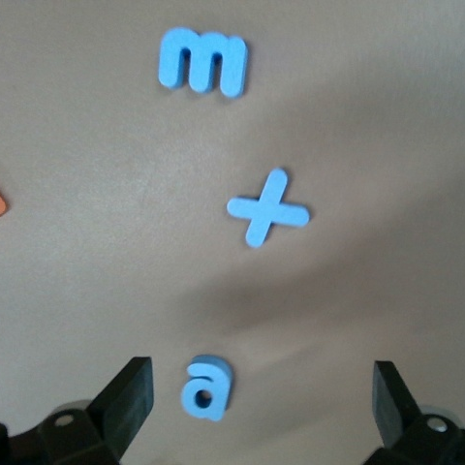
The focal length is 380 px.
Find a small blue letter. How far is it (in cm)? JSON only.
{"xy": [204, 394], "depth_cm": 20.5}
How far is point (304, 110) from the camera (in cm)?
17.1
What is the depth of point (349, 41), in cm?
16.4
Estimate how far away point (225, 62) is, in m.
0.161
